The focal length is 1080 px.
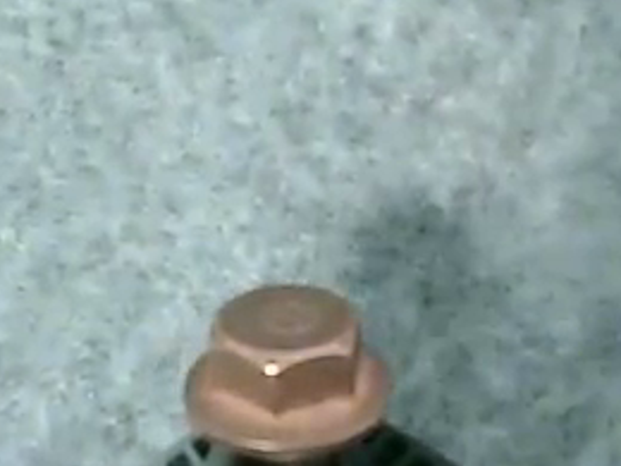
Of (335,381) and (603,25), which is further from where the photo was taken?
(603,25)

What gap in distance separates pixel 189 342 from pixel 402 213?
1.36 inches

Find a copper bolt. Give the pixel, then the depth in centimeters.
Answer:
(290, 371), 10.7 centimeters

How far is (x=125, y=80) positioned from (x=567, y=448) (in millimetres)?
80

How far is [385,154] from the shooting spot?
0.492ft

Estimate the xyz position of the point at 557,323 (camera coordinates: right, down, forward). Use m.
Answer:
(0.034, 0.012, 0.147)

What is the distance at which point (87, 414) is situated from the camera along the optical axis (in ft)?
0.494

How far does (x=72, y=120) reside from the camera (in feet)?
0.503

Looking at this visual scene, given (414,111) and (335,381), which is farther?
(414,111)

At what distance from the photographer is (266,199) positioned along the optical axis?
0.151 m

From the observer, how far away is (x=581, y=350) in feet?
0.480

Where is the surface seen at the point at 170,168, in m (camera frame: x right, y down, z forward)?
(-0.019, -0.009, 0.152)

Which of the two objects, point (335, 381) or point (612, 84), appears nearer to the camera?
point (335, 381)

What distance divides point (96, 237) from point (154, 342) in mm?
17

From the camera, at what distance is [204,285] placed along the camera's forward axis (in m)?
0.150

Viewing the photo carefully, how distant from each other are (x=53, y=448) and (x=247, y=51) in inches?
2.40

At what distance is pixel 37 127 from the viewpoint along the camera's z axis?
153 mm

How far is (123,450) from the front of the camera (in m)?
0.150
